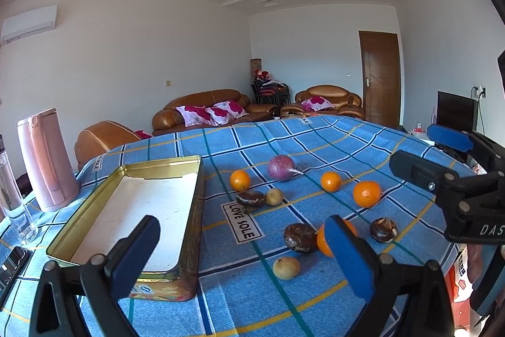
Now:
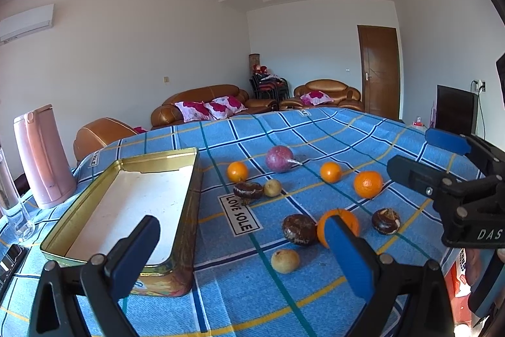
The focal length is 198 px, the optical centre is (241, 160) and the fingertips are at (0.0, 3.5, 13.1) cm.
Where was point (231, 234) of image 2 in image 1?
[234, 241]
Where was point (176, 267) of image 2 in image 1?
[183, 274]
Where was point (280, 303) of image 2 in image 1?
[281, 308]
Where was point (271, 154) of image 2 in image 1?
[273, 163]
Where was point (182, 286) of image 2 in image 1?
[188, 291]
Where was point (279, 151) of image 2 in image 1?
[281, 160]
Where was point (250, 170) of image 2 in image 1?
[252, 178]
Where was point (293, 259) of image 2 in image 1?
[293, 266]
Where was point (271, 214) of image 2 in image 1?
[273, 222]
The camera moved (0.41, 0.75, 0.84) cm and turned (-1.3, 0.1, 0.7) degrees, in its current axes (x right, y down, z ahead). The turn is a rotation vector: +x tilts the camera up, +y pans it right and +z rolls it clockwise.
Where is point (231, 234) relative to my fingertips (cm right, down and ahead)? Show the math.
In image 1: (234, 241)
Lens distortion: small
Without the rotation = (234, 241) rotated by (1.3, -0.1, -0.7) degrees = (235, 236)
Disparity in x = 235 − 231 = 4 px, too small to triangulate
Depth by eye ≈ 22.5 cm
Right of the camera ≈ -1.2 cm
Down from the camera ≈ 8.8 cm
From the fingertips = (right, down, depth) − fingertips = (-1.2, 8.8, 22.5) − (0.0, 3.5, 13.1) = (-1.2, 5.3, 9.4) cm
Between the fingers? no
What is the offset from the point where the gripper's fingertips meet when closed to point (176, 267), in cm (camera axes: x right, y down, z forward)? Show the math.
In image 1: (183, 274)
Lens distortion: too large to triangulate
Depth by eye ≈ 14.1 cm
Right of the camera ≈ -5.4 cm
Down from the camera ≈ 8.9 cm
From the fingertips = (right, down, depth) − fingertips = (-5.4, 8.9, 14.1) − (0.0, 3.5, 13.1) = (-5.4, 5.4, 1.0) cm
Between the fingers? no
